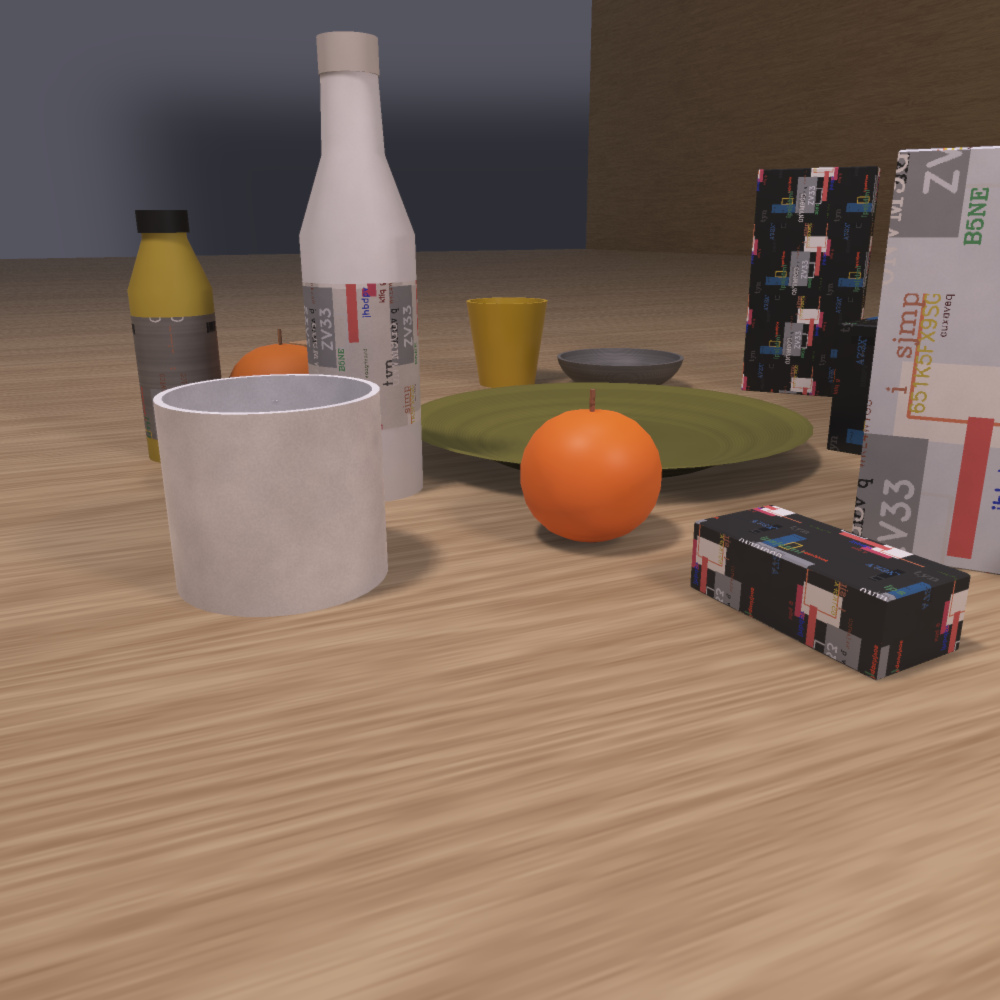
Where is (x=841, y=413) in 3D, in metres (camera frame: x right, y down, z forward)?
(0.221, -0.056, 0.564)

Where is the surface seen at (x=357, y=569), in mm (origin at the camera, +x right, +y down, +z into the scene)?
(-57, 28, 348)

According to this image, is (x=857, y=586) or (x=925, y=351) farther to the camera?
(x=925, y=351)

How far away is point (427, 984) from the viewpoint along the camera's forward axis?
172 mm

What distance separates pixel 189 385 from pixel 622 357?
0.538 meters

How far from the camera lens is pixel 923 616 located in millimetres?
288

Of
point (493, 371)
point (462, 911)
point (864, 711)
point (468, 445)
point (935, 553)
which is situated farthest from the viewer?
point (493, 371)

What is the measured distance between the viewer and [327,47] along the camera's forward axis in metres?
0.419

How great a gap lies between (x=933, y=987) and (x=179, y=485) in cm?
27.8

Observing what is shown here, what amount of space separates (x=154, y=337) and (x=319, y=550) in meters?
0.267

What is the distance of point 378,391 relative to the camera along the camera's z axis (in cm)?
35.2

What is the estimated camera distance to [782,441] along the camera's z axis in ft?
1.733

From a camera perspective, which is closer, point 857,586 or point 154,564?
point 857,586

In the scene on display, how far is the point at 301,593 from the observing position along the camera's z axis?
1.097 ft

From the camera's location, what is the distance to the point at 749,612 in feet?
1.084

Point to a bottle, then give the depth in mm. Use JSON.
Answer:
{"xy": [170, 313], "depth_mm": 524}

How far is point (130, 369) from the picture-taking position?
0.919m

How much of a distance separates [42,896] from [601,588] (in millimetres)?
224
